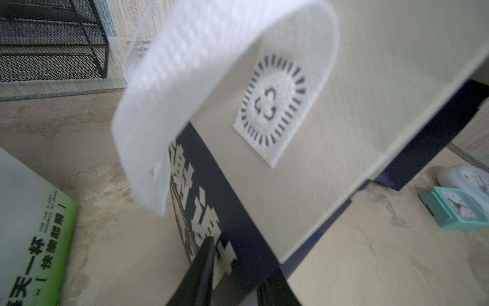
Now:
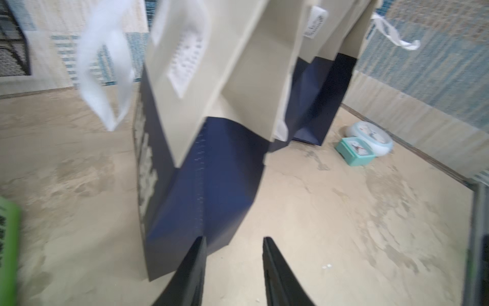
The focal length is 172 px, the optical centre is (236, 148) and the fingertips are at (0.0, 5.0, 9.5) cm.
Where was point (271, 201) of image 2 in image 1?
[321, 257]
